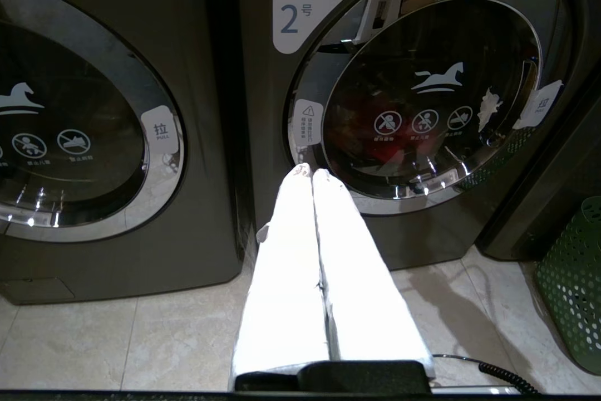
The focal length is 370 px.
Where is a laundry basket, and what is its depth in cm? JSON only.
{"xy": [582, 276], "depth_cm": 89.3}
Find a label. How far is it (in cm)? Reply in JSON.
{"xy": [157, 118], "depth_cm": 64.7}
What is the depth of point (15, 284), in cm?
96.1
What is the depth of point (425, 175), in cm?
84.4
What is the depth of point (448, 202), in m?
0.91
